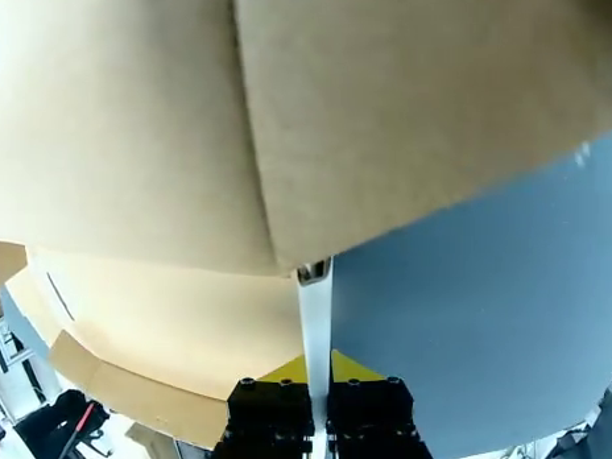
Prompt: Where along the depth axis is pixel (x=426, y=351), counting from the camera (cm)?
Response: 19.1 cm

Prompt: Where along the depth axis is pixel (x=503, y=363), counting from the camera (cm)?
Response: 17.9 cm

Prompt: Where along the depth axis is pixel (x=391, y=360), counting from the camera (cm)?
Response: 19.6 cm

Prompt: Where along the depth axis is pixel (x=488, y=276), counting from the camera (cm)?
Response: 17.7 cm

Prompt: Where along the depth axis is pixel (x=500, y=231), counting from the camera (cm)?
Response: 17.2 cm

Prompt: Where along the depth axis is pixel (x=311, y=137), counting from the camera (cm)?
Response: 4.3 cm

